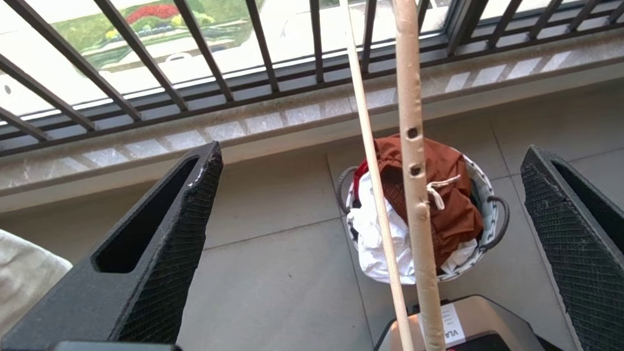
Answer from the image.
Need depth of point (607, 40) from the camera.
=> around 1208 mm
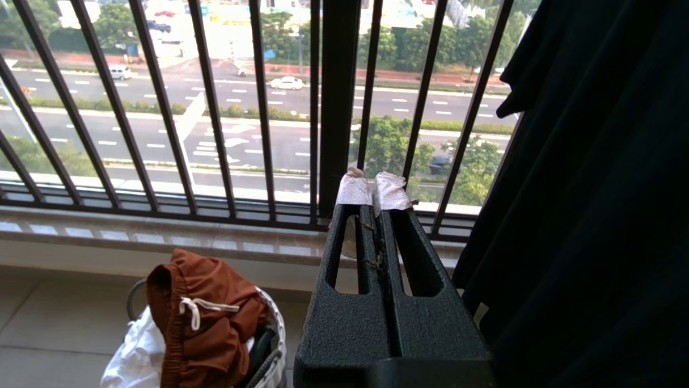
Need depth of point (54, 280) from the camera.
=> around 1328 mm
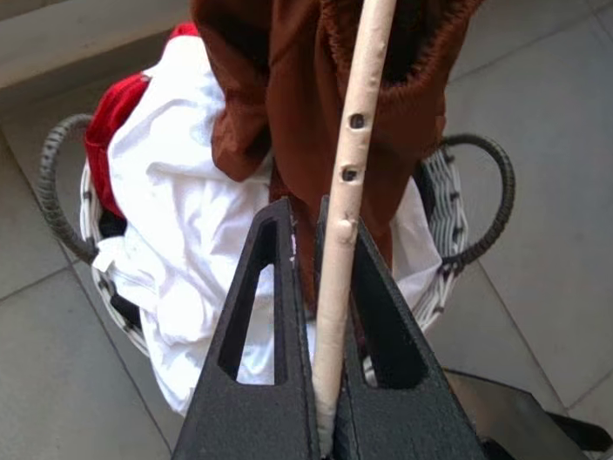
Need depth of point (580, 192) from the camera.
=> around 1147 mm
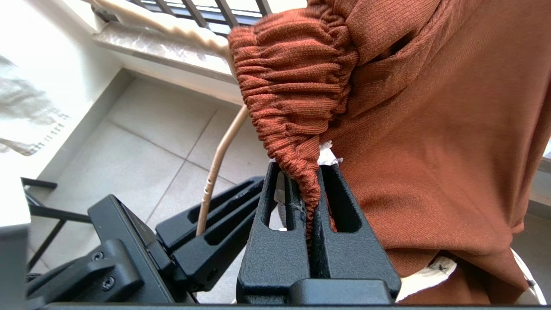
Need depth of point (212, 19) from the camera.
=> around 789 mm
